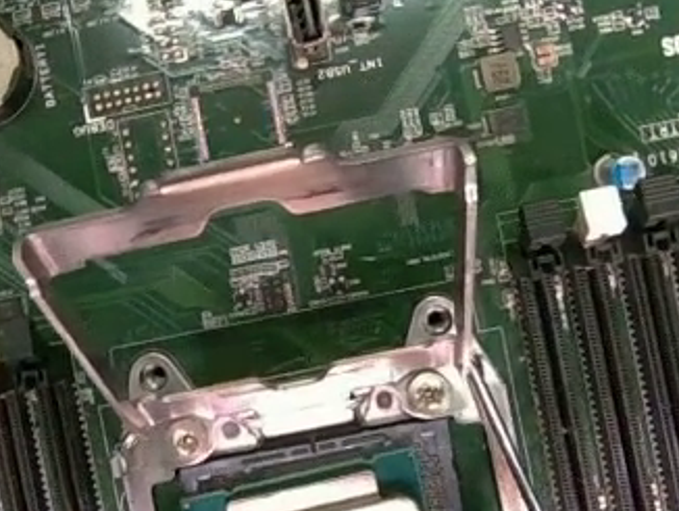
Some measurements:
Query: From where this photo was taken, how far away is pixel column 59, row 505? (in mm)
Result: 158 millimetres, roughly.
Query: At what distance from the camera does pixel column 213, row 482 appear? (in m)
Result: Pixel column 213, row 482 sits about 0.155 metres away.
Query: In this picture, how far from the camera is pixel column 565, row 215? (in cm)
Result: Looks like 14.8 centimetres.
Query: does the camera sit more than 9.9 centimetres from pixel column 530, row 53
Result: yes
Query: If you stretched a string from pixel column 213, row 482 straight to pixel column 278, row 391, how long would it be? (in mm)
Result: Just about 23 millimetres.
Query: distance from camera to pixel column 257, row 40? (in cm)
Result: That's 16.0 centimetres.
